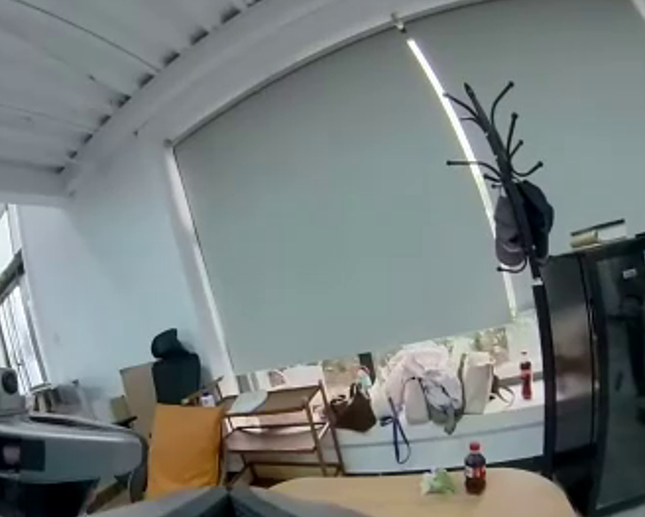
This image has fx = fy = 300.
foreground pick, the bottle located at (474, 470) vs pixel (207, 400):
the bottle located at (474, 470)
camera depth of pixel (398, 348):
1.69 meters
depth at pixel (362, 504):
0.74 meters
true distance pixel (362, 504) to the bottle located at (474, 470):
0.35 meters
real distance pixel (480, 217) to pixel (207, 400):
1.74 meters
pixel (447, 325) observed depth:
1.60 meters
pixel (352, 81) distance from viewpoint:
1.81 meters
